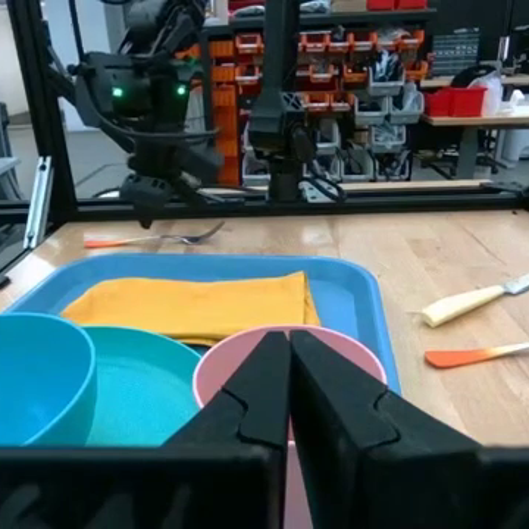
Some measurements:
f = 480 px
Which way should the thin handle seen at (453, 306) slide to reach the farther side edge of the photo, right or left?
left

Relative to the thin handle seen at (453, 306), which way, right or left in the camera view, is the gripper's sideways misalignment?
left

